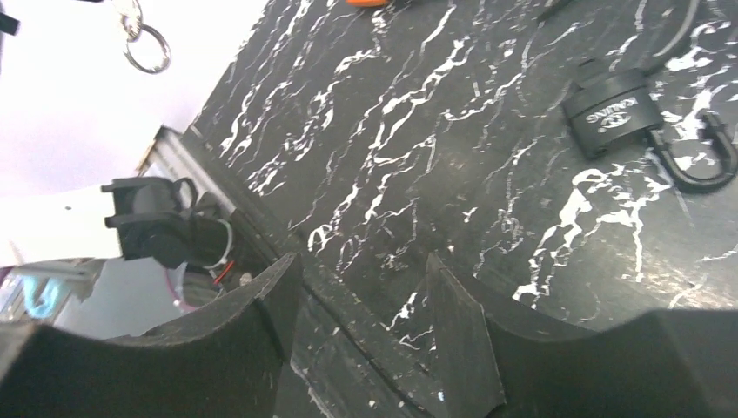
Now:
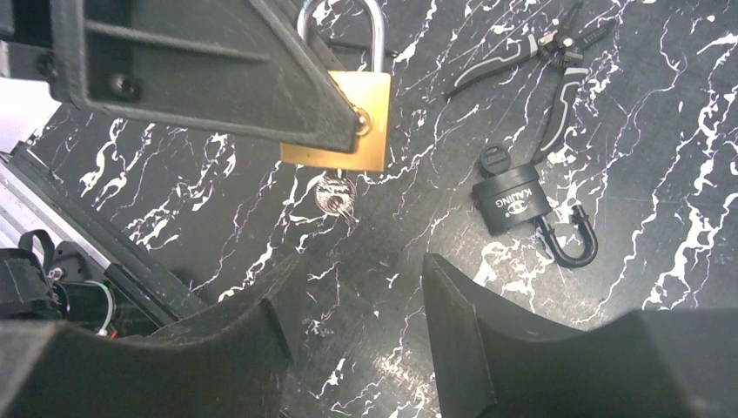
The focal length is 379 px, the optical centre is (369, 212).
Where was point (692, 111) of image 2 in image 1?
out of view
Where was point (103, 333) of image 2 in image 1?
[223, 260]
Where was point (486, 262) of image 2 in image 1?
[578, 191]
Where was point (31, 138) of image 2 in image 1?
[195, 118]
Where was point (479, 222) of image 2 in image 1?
[571, 148]
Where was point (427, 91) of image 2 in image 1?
[517, 19]
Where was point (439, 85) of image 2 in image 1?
[530, 11]
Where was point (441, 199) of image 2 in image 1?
[527, 128]
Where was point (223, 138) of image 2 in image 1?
[323, 97]
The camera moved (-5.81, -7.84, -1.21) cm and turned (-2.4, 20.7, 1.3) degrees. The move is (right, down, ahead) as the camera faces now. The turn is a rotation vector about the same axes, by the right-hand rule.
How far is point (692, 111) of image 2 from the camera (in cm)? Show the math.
Same point in image 1: out of view, so can't triangulate
Estimated depth ≈ 34.0 cm
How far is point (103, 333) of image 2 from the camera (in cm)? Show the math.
Same point in image 1: (223, 260)
Lens distortion: small
Corrected for the turn = (223, 260) rotated by (2.4, -20.7, -1.3) degrees = (33, 260)
Shift in y = 260 − 333 = -73 px
Pixels from centre = 260 − 212 = 48 px
Depth = (focal length × move down − pixels from centre × move ahead) ÷ shift = (379 × (-7.84) − 48 × (-1.21)) ÷ (-73) = (-2971.36 − (-58.08)) ÷ (-73) = -2913.28 ÷ (-73) = 39.9 cm
